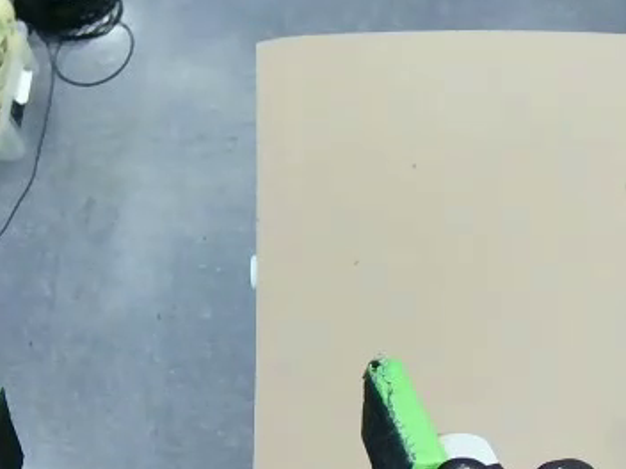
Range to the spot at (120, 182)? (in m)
1.557 metres.
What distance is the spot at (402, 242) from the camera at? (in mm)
502 millimetres.
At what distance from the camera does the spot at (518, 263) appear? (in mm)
492 millimetres.
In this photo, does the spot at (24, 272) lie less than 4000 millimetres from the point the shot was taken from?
Yes.
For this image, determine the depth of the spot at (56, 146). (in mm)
1610 millimetres.
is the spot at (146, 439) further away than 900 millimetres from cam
Yes.
